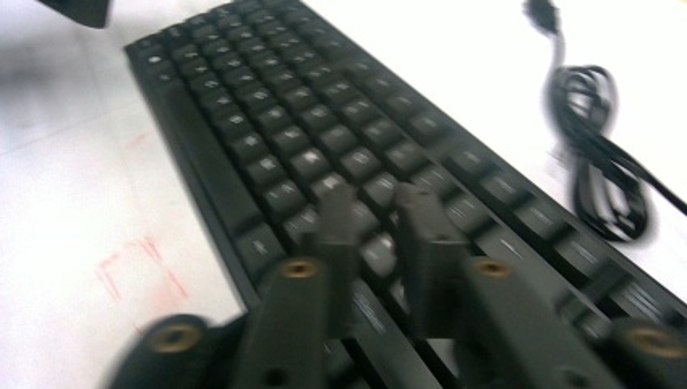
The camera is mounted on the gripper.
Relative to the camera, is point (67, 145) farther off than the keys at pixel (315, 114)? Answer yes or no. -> yes
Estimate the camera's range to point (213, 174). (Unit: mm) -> 169 mm
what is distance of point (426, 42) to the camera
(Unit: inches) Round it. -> 10 in
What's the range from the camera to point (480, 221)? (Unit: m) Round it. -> 0.14 m
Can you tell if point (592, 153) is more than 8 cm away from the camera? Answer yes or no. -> yes
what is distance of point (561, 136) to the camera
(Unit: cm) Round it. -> 19 cm
